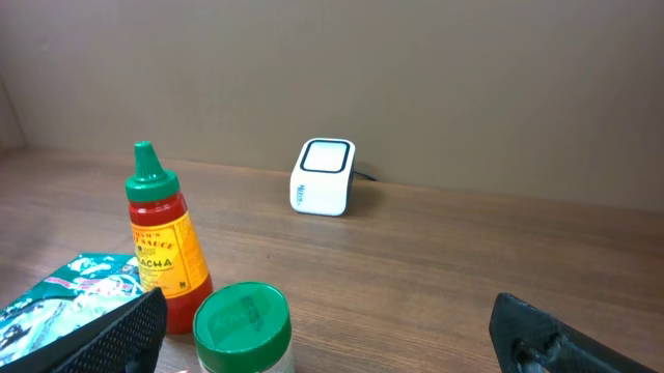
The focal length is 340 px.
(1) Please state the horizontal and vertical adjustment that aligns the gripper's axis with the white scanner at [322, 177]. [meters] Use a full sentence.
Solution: The sideways and vertical offset from the gripper's axis to the white scanner at [322, 177] is 0.013 meters to the left and 0.131 meters down.
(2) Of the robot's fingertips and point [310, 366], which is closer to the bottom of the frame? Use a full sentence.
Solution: Point [310, 366] is nearer the bottom of the frame than the robot's fingertips.
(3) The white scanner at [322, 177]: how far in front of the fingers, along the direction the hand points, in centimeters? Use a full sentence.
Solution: The gripper's remaining advance to be level with the white scanner at [322, 177] is 39.9 centimeters.
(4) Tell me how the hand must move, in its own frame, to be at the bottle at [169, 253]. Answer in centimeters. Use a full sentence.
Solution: Using the gripper's own axes, the move from the fingertips to the bottle at [169, 253] is 13.5 centimeters to the left, 9.8 centimeters down and 16.0 centimeters forward.
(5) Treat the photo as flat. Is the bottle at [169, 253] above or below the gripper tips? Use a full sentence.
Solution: In the photo, the bottle at [169, 253] is above the gripper tips.
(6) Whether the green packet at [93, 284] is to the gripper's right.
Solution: no
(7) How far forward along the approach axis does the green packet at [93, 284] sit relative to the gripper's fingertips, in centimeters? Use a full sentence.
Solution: The approach depth from the fingertips to the green packet at [93, 284] is about 20.7 centimeters.
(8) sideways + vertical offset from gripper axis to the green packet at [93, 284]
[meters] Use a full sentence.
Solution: To center the green packet at [93, 284] on the tool axis, the gripper moves 0.254 meters to the left and 0.174 meters down.
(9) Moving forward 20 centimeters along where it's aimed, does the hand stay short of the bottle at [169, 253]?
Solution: no
